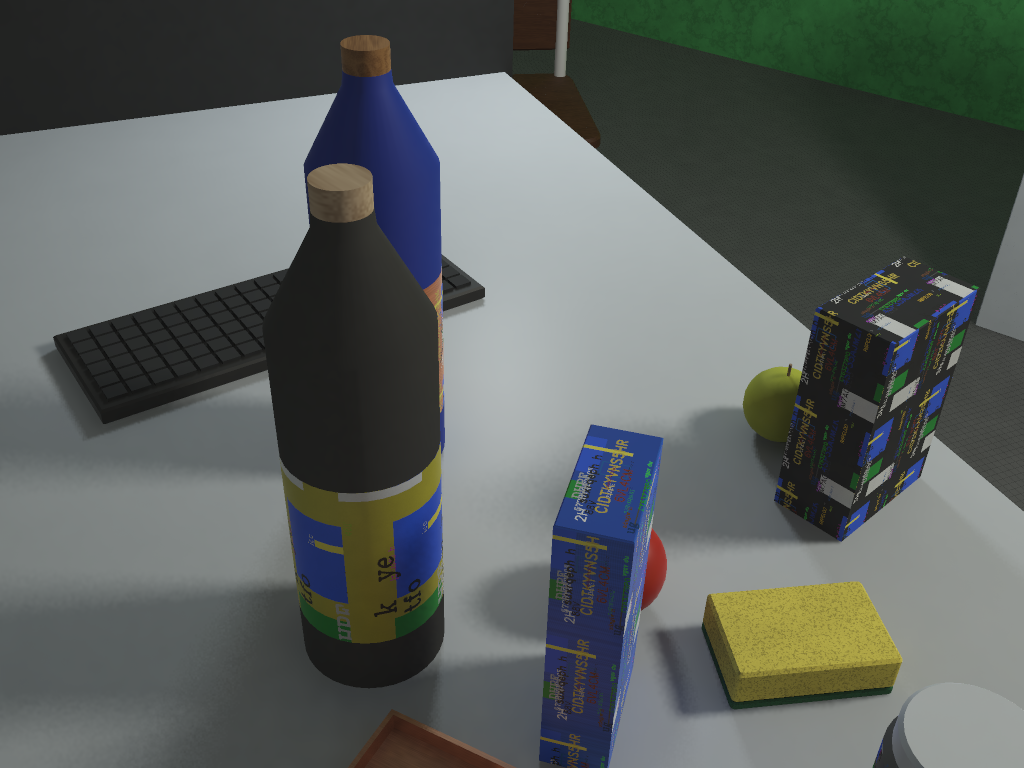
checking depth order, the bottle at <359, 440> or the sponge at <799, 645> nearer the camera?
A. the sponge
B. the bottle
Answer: B. the bottle
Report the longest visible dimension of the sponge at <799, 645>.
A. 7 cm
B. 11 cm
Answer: B. 11 cm
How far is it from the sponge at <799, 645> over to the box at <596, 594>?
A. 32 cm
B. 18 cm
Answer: B. 18 cm
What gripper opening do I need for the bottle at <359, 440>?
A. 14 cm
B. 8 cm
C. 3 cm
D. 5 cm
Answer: B. 8 cm
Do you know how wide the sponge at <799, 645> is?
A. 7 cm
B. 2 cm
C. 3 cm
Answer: A. 7 cm
